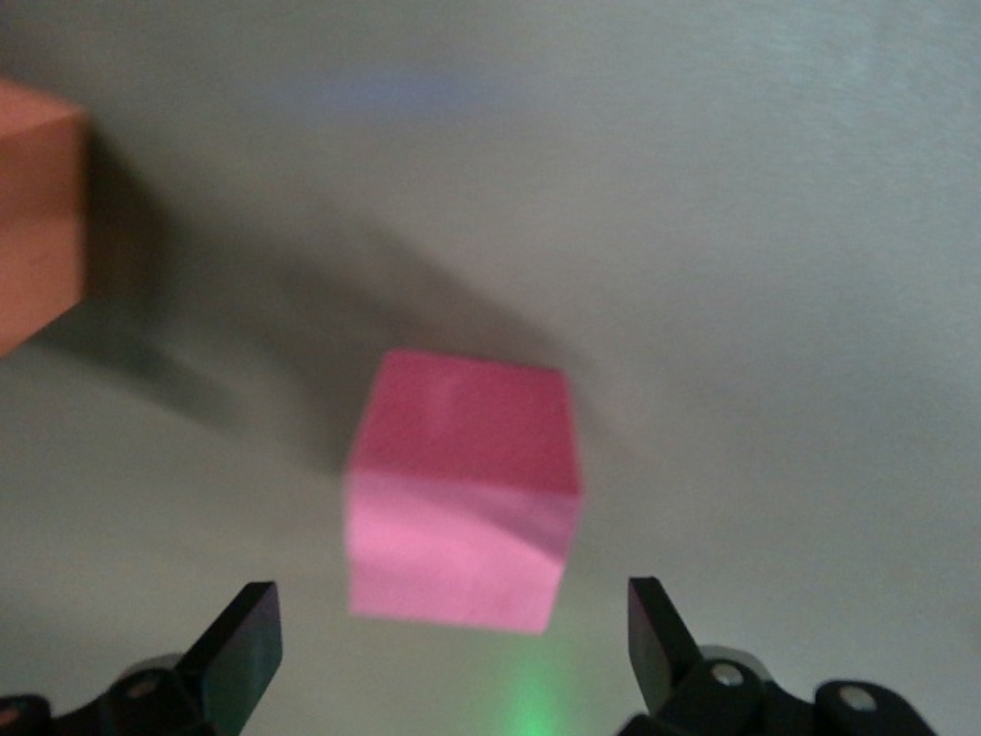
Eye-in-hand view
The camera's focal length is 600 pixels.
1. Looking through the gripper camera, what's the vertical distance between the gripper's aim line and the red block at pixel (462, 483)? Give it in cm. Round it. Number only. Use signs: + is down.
-3
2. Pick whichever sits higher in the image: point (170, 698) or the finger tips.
the finger tips
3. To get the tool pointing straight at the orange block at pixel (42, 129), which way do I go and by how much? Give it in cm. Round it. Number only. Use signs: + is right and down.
[-10, -12]
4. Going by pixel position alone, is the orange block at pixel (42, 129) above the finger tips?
yes
